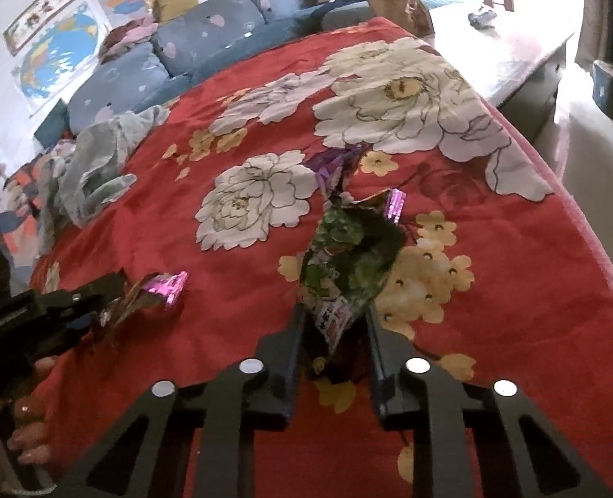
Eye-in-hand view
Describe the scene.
A black gripper reaches over a red floral cloth, with a crumpled, shiny wrapper between its jaws. Another dark gripper and a hand are at the left, near a second shiny scrap. Behind them are a blue patterned sofa, a grey cloth and a map on the wall.
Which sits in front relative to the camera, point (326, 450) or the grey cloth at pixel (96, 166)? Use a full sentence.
Between point (326, 450) and the grey cloth at pixel (96, 166), the one closer to the camera is point (326, 450).
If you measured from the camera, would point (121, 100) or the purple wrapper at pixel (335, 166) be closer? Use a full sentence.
Between point (121, 100) and the purple wrapper at pixel (335, 166), the one closer to the camera is the purple wrapper at pixel (335, 166).
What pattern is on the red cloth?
It has large white blooms and smaller yellow flowers.
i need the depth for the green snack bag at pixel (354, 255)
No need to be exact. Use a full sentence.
Relative to the camera, the green snack bag at pixel (354, 255) sits at a depth of 99 millimetres.
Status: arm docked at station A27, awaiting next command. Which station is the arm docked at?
Station A27
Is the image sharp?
No, it looks somewhat soft and grainy, with blur around the gripper and wrappers.
